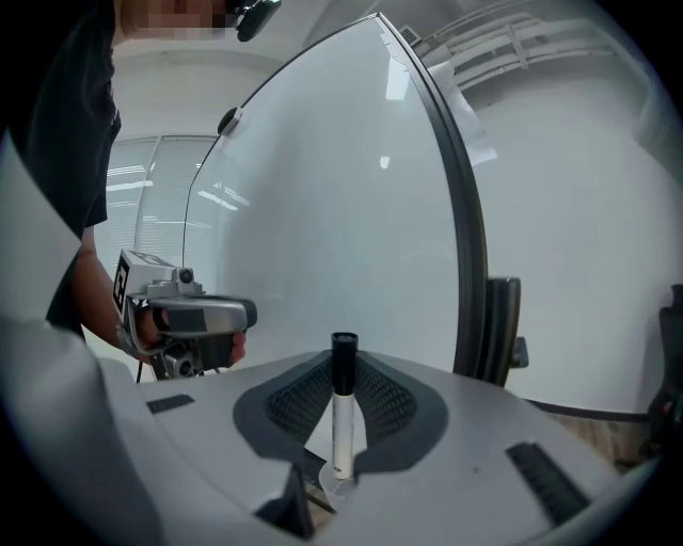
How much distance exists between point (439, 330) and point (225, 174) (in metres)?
0.578

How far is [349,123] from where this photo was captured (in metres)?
0.155

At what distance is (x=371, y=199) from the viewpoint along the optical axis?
0.146 metres

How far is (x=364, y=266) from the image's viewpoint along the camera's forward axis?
0.153m

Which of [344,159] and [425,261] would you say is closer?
[425,261]

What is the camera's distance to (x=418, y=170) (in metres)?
0.119

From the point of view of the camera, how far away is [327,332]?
181mm

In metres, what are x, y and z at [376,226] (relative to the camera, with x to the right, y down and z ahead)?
(0.031, -0.042, 0.145)

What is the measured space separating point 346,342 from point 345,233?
0.350ft

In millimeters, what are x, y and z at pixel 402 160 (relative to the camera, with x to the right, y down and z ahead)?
(56, -103, 126)

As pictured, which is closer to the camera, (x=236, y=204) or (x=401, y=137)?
(x=401, y=137)

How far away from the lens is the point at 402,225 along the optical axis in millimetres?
131

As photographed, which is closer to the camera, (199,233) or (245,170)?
(245,170)

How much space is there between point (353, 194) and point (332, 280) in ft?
0.310

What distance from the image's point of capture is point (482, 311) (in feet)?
0.291

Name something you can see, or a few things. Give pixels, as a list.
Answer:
- whiteboard marker [342, 427]

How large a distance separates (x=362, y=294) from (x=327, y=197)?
4.57 inches

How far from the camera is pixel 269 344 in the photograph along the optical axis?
0.810 ft
